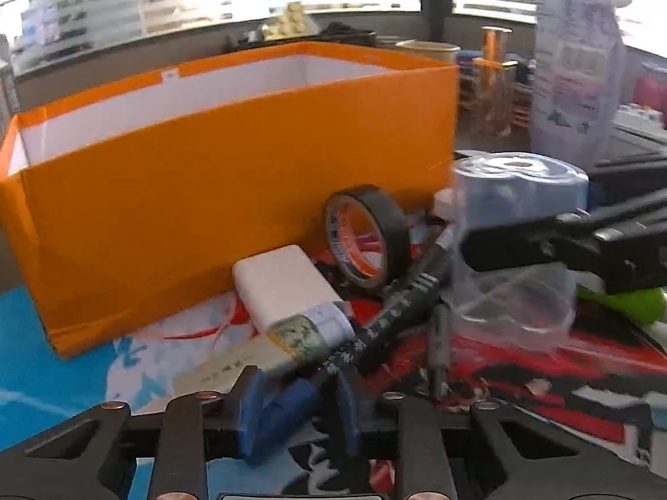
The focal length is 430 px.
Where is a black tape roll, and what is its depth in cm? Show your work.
Pixel: (368, 201)
Endpoints: (356, 187), (382, 288)
Size in the image = √((382 − 356)² + (288 − 187)²) = 104 px
True size ≈ 5.3 cm
Depth = focal length × true size / size in the image = 430 × 5.3 / 104 = 21.9 cm
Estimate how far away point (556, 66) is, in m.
0.32
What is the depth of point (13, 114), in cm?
34.3
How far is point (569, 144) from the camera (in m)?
0.34
